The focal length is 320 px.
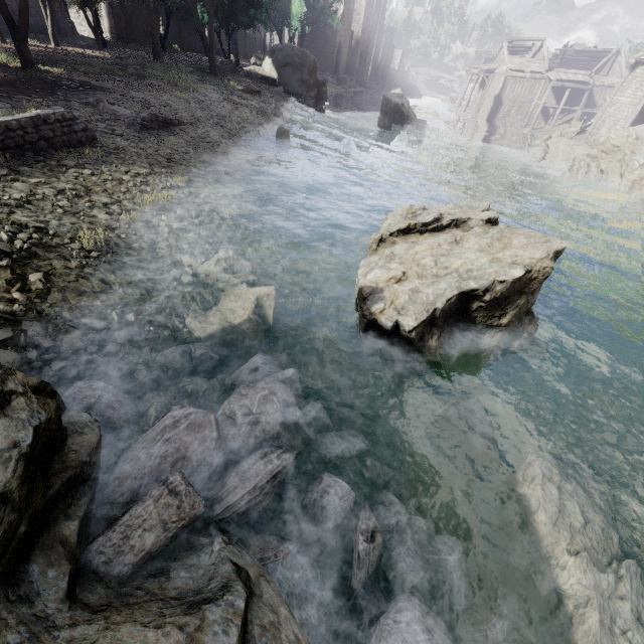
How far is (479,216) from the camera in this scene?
602 cm

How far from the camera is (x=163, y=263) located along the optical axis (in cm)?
580

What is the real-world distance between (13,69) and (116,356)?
39.9 ft

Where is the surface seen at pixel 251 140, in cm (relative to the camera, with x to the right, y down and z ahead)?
(-283, -724, 1284)

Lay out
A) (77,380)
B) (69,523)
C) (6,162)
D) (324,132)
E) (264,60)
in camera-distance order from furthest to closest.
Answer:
(264,60) > (324,132) > (6,162) > (77,380) > (69,523)

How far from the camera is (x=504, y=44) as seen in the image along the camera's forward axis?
1654 inches

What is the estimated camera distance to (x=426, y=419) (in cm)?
517

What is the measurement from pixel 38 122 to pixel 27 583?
830 centimetres

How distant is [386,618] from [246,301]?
436cm

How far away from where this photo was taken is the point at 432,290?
4531mm

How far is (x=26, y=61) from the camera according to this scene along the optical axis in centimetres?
1062

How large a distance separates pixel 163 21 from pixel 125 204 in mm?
44502

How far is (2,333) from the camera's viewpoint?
3.60 m

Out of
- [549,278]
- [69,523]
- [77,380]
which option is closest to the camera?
[69,523]

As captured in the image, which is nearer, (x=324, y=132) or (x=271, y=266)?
(x=271, y=266)

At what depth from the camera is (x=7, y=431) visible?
2191 mm

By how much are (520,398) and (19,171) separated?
10.0 meters

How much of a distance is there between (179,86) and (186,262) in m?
13.6

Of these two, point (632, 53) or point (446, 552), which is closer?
point (446, 552)

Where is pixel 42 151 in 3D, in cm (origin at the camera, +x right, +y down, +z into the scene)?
(-587, -359, 677)

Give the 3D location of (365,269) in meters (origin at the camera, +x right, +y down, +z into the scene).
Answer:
(0.76, -0.91, 5.57)

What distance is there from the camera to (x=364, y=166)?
636 inches

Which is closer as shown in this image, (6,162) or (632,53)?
(6,162)
